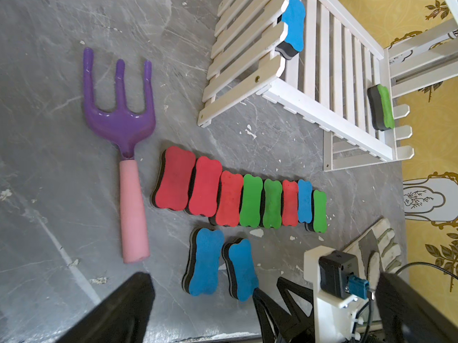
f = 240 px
What's the forward offset of the purple garden fork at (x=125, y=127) from the fingertips along the tool axis?
Options: 114 mm | 569 mm | 195 mm | 333 mm
195 mm
Which direction, left or right, aligns the end effector with the blue eraser at (x=305, y=217)?
Options: right | left
right
Sideways move to line up with the purple garden fork, please.
Options: 156 mm to the right | 156 mm to the left
156 mm to the left
How far away along the pointing direction is the blue eraser at (x=305, y=217) from the gripper fingertips?
Options: 514 mm | 264 mm
264 mm
